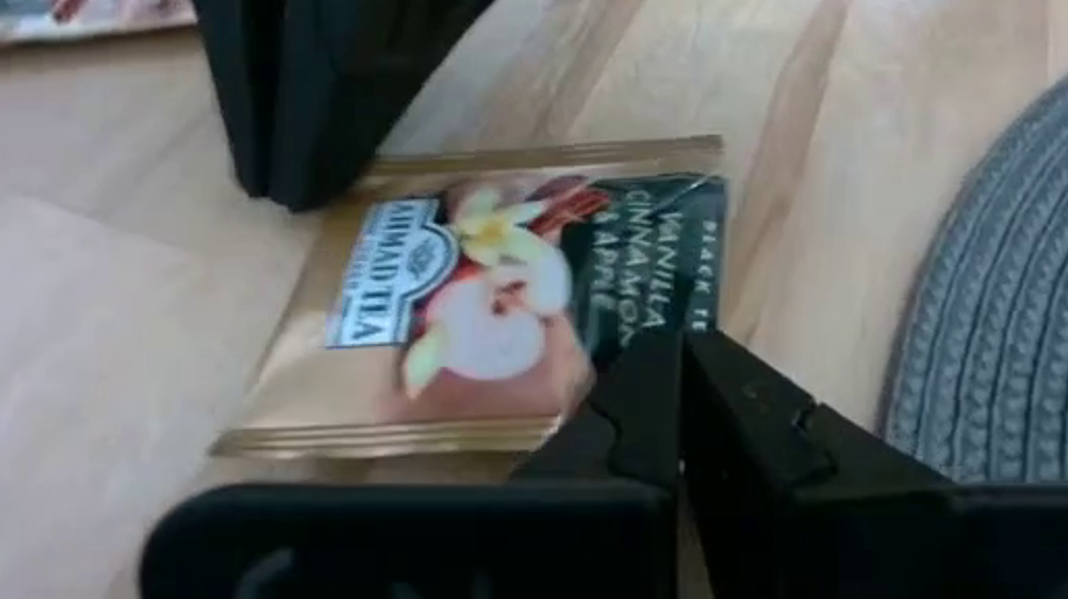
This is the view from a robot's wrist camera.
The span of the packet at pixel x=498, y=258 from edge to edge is 72 millimeters.
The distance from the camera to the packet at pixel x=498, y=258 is 116 millimeters.
